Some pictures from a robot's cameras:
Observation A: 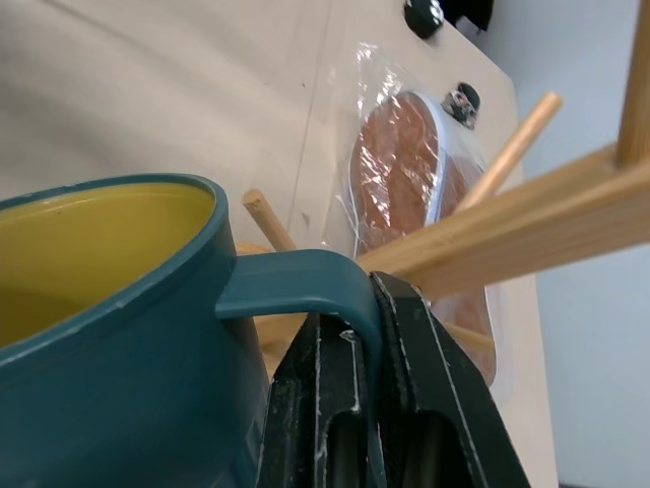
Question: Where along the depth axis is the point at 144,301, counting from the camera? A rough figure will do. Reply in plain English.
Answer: From the lens, the point at 144,301 is about 6 cm away.

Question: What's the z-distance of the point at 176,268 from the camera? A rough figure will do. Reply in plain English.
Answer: The point at 176,268 lies at roughly 6 cm from the camera.

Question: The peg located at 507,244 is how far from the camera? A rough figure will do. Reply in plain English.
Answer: The peg located at 507,244 has a depth from the camera of 12 cm.

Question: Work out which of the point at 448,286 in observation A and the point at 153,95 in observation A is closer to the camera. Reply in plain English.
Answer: The point at 448,286 in observation A and the point at 153,95 in observation A differ in depth, and the closer of them is the point at 448,286 in observation A.

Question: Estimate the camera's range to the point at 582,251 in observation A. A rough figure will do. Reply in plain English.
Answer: Measured from the camera, the point at 582,251 in observation A is 12 cm away.

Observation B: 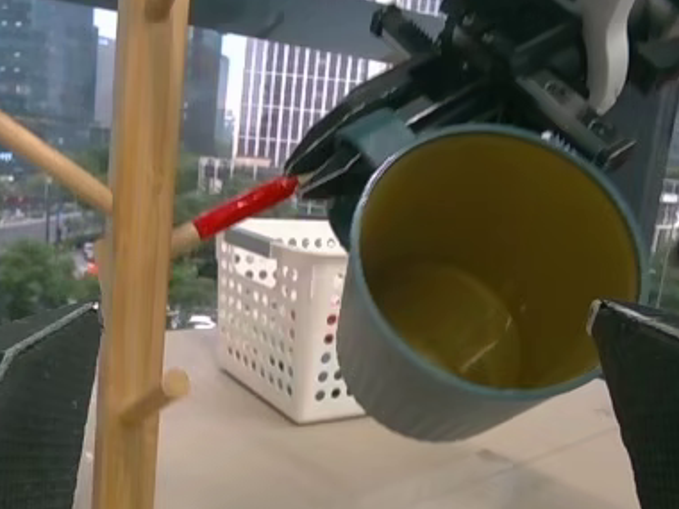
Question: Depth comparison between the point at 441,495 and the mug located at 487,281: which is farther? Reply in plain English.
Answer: Of the point at 441,495 and the mug located at 487,281, the more remote from the camera is the point at 441,495.

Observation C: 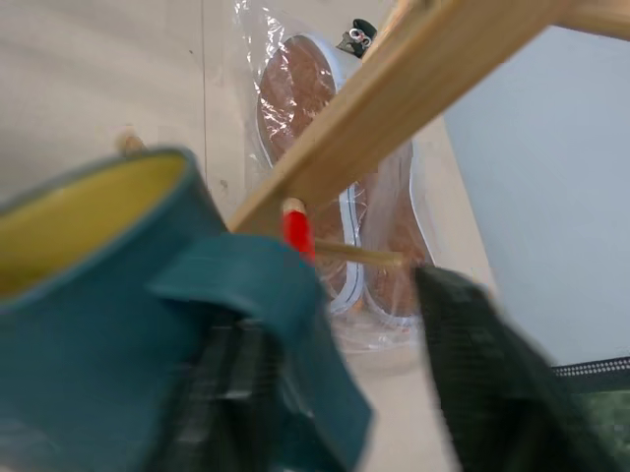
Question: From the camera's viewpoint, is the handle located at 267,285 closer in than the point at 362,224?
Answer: Yep.

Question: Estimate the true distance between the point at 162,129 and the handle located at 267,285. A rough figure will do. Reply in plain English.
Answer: The 3D distance between the point at 162,129 and the handle located at 267,285 comes to 29 cm.

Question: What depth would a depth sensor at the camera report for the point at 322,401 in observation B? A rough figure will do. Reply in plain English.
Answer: The distance from the camera to the point at 322,401 in observation B is 54 cm.

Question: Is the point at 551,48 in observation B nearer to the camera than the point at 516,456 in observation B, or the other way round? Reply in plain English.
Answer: Measured from the camera, the closer of the point at 516,456 in observation B and the point at 551,48 in observation B is the point at 551,48 in observation B.

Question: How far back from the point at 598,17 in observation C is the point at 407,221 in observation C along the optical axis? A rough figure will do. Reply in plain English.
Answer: The extra depth of the point at 407,221 in observation C over the point at 598,17 in observation C is 22 cm.

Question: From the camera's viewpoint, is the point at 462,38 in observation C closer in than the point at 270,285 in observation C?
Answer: Nope.

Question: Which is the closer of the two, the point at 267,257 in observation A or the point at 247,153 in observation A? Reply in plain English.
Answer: When the point at 267,257 in observation A and the point at 247,153 in observation A are compared by distance to the camera, the closer is the point at 267,257 in observation A.

